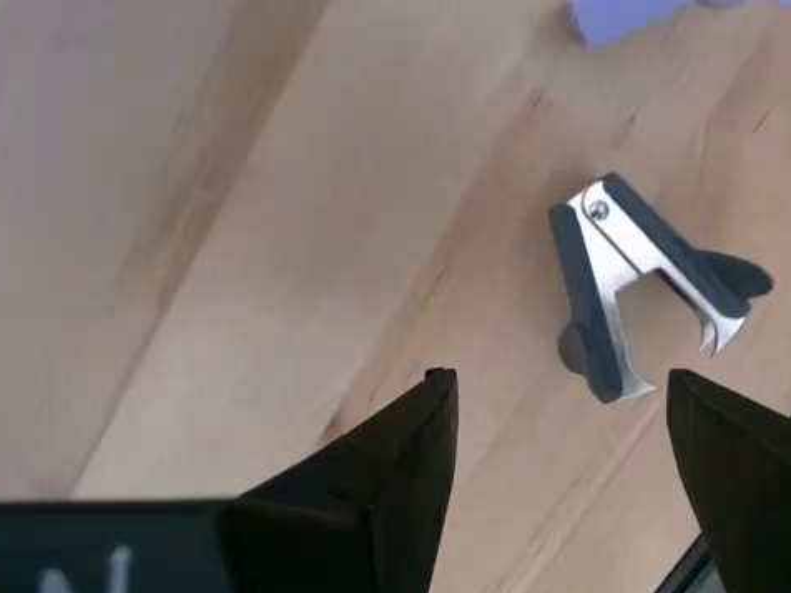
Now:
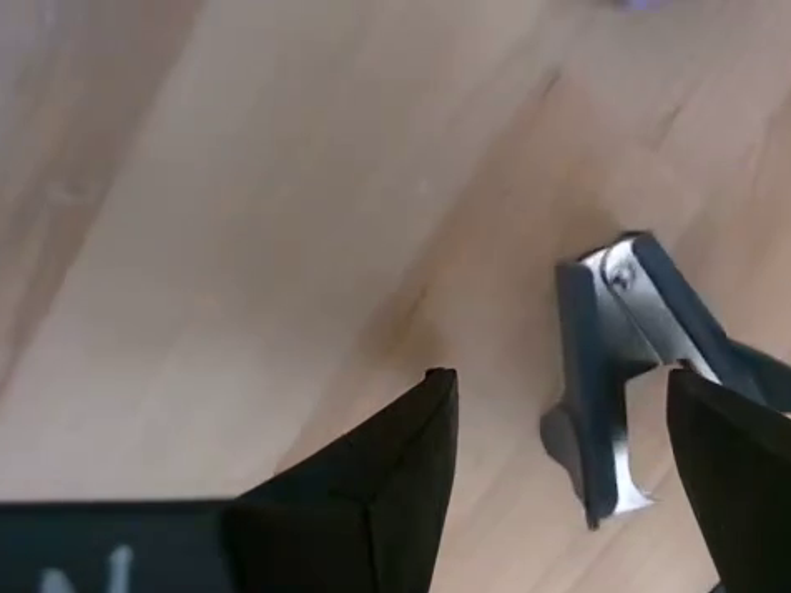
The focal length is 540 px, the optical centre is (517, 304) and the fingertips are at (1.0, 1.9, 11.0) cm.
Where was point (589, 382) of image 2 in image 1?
[587, 297]
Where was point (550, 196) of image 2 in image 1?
[539, 184]
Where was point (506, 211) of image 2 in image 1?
[508, 193]
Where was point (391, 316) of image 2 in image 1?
[426, 278]
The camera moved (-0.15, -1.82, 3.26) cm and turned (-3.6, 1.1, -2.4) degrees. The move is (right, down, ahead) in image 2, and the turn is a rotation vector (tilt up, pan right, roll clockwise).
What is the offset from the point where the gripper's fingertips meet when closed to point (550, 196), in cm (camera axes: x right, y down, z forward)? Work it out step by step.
Same point in image 1: (539, 184)
Lens distortion: small
With the camera's turn undone = (539, 184) rotated by (3.6, -1.1, 2.4) degrees = (535, 149)
Disparity in y = 149 - 196 = -47 px
Pixels from centre = 149 - 304 = -155 px
Depth = (focal length * move down - pixels from centre * move ahead) / disparity = (540 * (-1.82) - (-155) * 3.26) / (-47) = (-982.8 - (-505.3)) / (-47) = -477.5 / (-47) = 10.2 cm
Right of the camera = (x - centre x) * depth / focal length = (550 - 517) * 10.2 / 540 = 0.6 cm
Down from the camera = (y - centre y) * depth / focal length = (196 - 304) * 10.2 / 540 = -2.0 cm
Offset = (right, down, depth) - fingertips = (0.6, -2.0, 10.2) - (1.0, 1.9, 11.0) = (-0.4, -3.9, -0.8) cm
Is that point where the fingertips would close? no
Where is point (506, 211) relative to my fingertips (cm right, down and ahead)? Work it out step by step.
Same point in image 1: (508, 193)
Lens distortion: small
With the camera's turn undone = (508, 193) rotated by (3.6, -1.1, 2.4) degrees = (503, 157)
Disparity in y = 157 - 211 = -54 px
Pixels from centre = 157 - 304 = -147 px
Depth = (focal length * move down - pixels from centre * move ahead) / disparity = (540 * (-1.82) - (-147) * 3.26) / (-54) = (-982.8 - (-479.22)) / (-54) = -503.58 / (-54) = 9.3 cm
Right of the camera = (x - centre x) * depth / focal length = (506 - 517) * 9.3 / 540 = -0.2 cm
Down from the camera = (y - centre y) * depth / focal length = (211 - 304) * 9.3 / 540 = -1.6 cm
Offset = (right, down, depth) - fingertips = (-0.2, -1.6, 9.3) - (1.0, 1.9, 11.0) = (-1.2, -3.5, -1.7) cm
Is that point where the fingertips would close? no
